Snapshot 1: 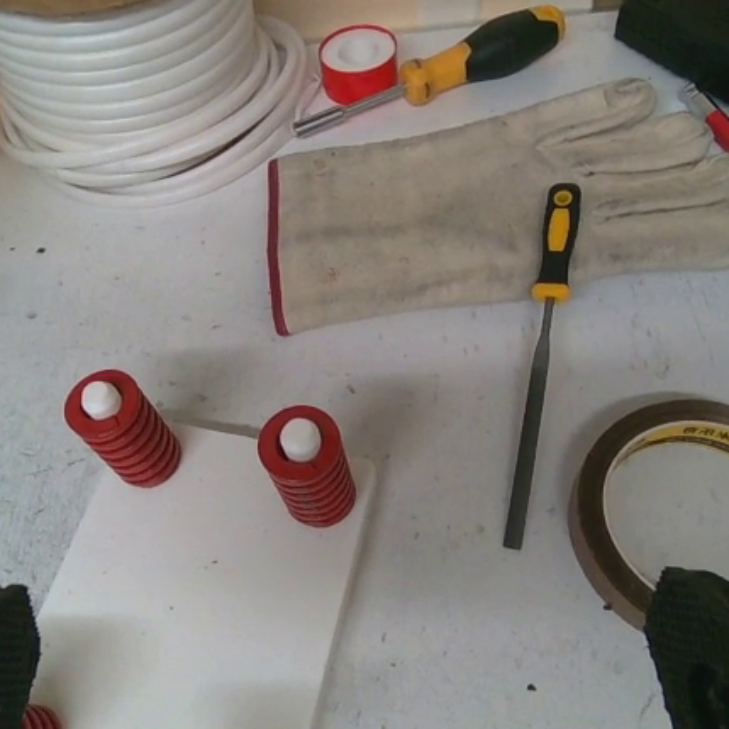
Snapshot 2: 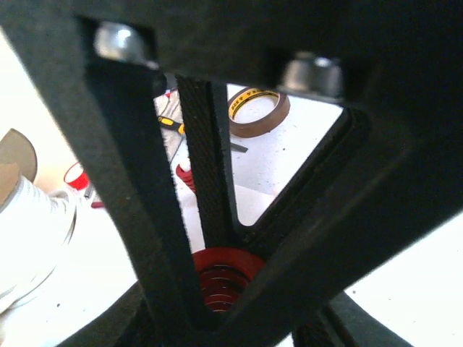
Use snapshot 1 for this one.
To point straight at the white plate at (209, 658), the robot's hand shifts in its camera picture down.
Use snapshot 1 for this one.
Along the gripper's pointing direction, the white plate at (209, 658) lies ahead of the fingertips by 10.5 cm.
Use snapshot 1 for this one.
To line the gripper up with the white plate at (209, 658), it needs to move 4.6 cm to the left.
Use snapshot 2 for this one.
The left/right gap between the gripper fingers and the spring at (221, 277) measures 0.5 cm to the left.
